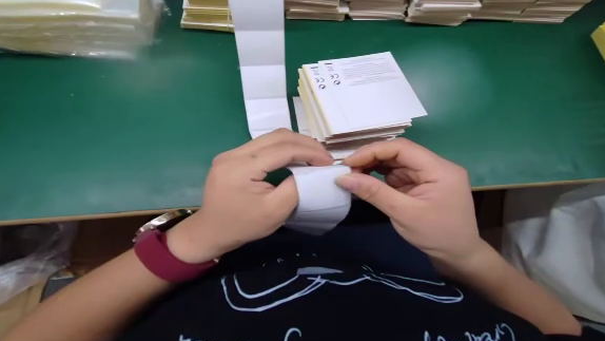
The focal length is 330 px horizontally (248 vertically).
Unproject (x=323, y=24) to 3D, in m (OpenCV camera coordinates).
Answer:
(0.027, -0.243, 0.390)

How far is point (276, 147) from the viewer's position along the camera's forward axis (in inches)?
8.11

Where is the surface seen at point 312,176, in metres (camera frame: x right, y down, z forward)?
(0.007, 0.005, 0.221)

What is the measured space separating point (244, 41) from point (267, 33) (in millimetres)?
21

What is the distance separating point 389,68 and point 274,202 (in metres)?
0.19

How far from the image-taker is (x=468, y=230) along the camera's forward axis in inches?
8.77

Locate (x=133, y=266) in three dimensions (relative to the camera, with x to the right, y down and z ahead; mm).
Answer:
(-129, 96, 266)

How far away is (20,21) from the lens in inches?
10.38

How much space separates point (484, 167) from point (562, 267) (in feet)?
1.20

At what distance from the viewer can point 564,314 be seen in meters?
0.31

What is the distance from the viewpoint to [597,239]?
0.49 metres

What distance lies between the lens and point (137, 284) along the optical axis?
254 mm

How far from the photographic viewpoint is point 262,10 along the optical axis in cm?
23.3

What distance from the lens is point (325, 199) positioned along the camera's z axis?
234mm

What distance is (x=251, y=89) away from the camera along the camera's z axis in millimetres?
293

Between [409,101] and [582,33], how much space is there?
14.62 inches
